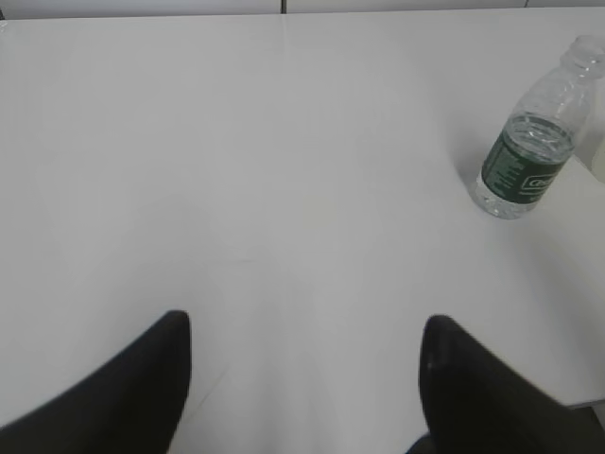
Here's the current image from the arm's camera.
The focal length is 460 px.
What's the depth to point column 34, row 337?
Approx. 32.2 cm
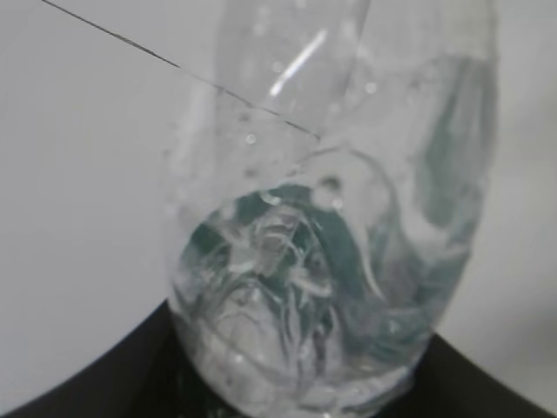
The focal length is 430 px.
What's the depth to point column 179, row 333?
Approx. 9.5 cm
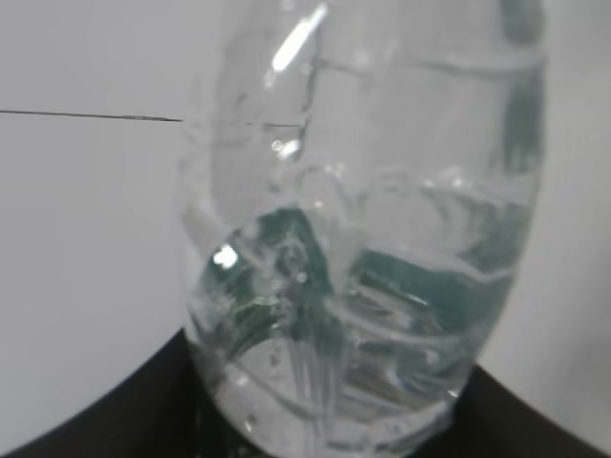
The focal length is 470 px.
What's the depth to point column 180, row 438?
Approx. 8.8 cm
